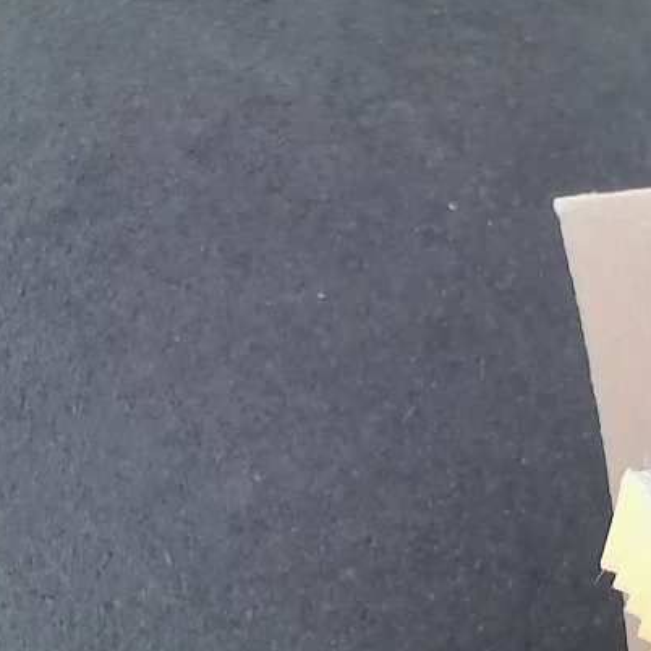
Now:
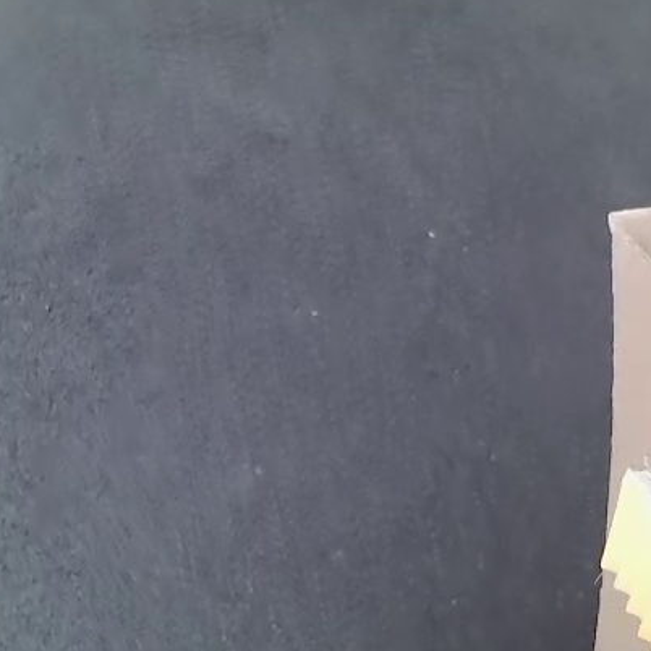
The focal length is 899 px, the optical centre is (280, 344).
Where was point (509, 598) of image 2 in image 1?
[542, 621]
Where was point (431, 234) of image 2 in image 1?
[452, 205]
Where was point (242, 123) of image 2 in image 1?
[240, 85]
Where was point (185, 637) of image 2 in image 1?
out of view
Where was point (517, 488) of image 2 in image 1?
[552, 495]
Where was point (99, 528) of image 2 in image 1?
[77, 543]
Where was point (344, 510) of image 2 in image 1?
[356, 522]
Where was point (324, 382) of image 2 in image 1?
[333, 375]
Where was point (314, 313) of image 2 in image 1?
[322, 296]
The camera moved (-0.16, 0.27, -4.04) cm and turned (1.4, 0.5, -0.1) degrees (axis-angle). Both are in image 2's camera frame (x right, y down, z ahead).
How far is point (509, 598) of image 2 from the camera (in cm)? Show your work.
In image 1: (542, 621)
Lens distortion: too large to triangulate
Depth ≈ 28.9 cm
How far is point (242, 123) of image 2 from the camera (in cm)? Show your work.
In image 1: (240, 85)
Lens distortion: too large to triangulate
Depth ≈ 38.3 cm
